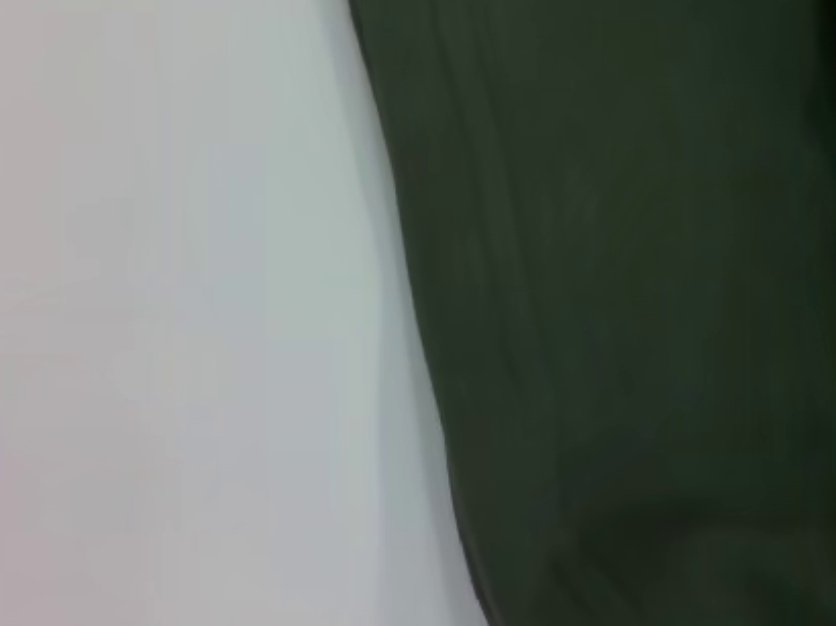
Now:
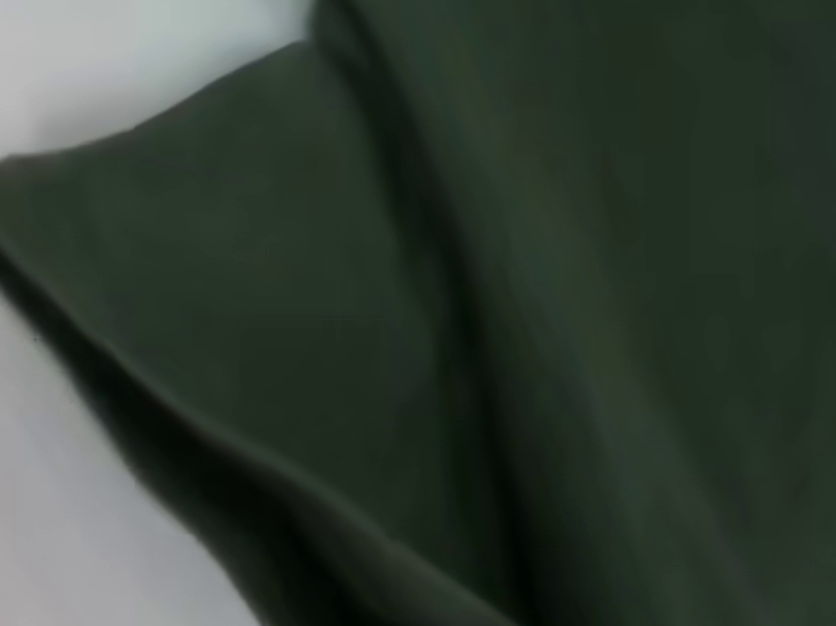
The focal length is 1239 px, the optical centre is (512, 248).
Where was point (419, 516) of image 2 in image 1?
[795, 400]
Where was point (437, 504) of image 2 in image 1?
[816, 391]
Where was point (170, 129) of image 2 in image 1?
out of view
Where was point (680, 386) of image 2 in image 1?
out of view
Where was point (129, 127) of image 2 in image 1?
out of view
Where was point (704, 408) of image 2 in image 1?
out of view
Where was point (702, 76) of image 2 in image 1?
out of view
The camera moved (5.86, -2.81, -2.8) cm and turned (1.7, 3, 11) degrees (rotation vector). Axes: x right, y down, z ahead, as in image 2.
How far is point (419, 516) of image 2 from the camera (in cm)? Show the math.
In image 1: (795, 400)
Lens distortion: small
Without the rotation = (795, 400) rotated by (-1.7, -3, -11) degrees = (756, 385)
Disparity in x = 756 - 419 = 337 px
Pixels from centre = 756 - 512 = 244 px
Depth = (focal length × move right - pixels from centre × move ahead) / disparity = (1239 × 5.86 - 244 × (-2.8)) / 337 = (7260.54 - (-683.2)) / 337 = 7943.74 / 337 = 23.6 cm
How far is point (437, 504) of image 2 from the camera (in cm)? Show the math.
In image 1: (816, 391)
Lens distortion: small
Without the rotation = (816, 391) rotated by (-1.7, -3, -11) degrees = (774, 372)
Disparity in x = 774 - 437 = 337 px
Pixels from centre = 774 - 512 = 262 px
Depth = (focal length × move right - pixels from centre × move ahead) / disparity = (1239 × 5.86 - 262 × (-2.8)) / 337 = (7260.54 - (-733.6)) / 337 = 7994.14 / 337 = 23.7 cm
